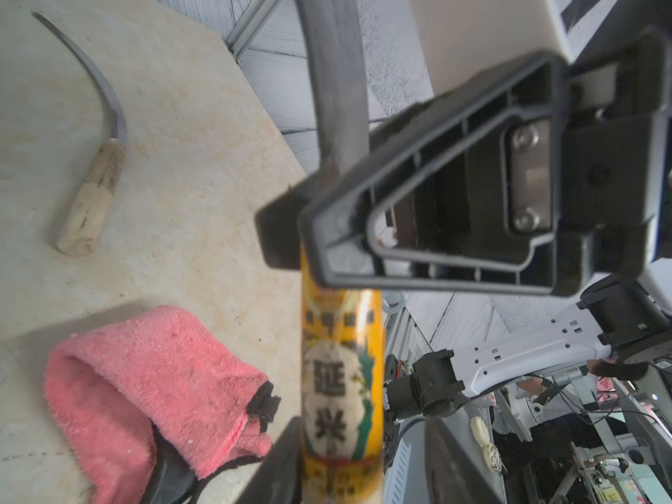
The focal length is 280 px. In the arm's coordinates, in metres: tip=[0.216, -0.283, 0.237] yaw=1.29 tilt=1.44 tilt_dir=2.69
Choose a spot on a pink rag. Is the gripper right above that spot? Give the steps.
Pink rag: pixel (143, 393)
Where the gripper would land: below the image
Gap right in the image ≈ -0.028 m
Gap up in the image ≈ 0.054 m
Image right, in the arm's axes = (cos(yaw), sin(yaw)) = (cos(1.29), sin(1.29)) = (0.277, 0.961)
Image up, in the arm's axes = (-sin(yaw), cos(yaw)) = (-0.961, 0.277)
Move = gap right · image right + gap up · image up = -0.028 · (0.277, 0.961) + 0.054 · (-0.961, 0.277) = (-0.060, -0.012) m
Goal = tip + move = (0.216, -0.283) + (-0.060, -0.012) = (0.156, -0.295) m
Length of the move = √((-0.060)² + (-0.012)²) = 0.061 m
Lined up (within 0.02 m)? 0.061 ≥ 0.02, so no
